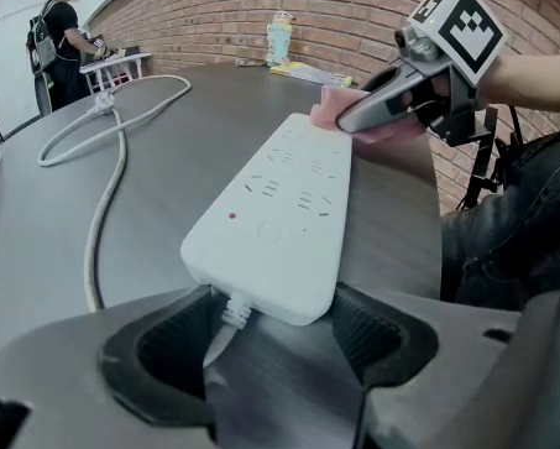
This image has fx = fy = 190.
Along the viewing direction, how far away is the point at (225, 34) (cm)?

That's 65.6 cm.

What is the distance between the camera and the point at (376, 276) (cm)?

13.0 cm or so.

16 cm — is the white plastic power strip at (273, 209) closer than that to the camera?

Yes.

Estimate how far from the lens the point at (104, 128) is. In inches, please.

Its depth is about 8.1 in.

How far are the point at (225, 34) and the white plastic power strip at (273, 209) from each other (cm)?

Roughly 115.8 cm in a straight line.

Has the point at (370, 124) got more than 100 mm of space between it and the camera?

Yes.

